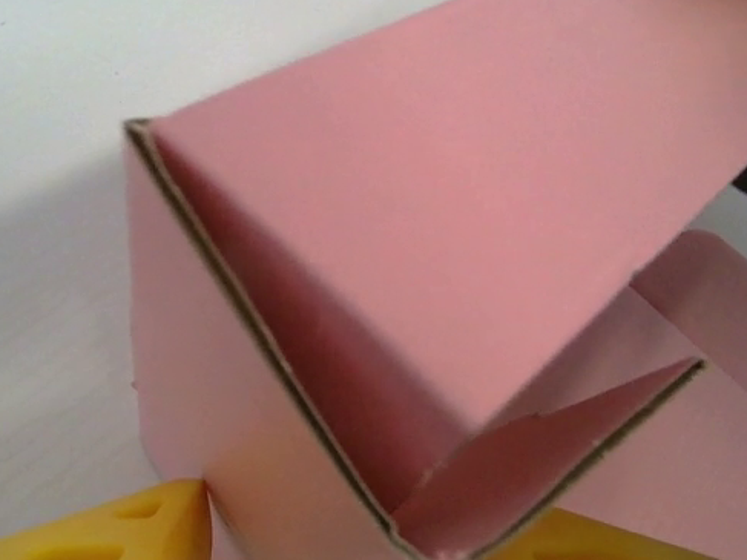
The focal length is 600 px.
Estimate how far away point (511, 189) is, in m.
0.06
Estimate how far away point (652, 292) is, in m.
0.19
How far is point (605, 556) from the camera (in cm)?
7.1
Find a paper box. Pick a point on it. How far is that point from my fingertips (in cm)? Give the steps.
Where the fingertips would meet: at (341, 510), depth: about 9.3 cm
Paper box: at (384, 232), depth: about 5.8 cm
Ahead = object depth - fingertip depth = 5.8 - 9.3 = -3.5 cm
Right of the fingertips: about 0.3 cm
Down from the fingertips: about -4.0 cm
Distance = sqrt(ahead^2 + right^2 + down^2) = sqrt((-3.5)^2 + 0.3^2 + (-4.0)^2) = 5.3 cm
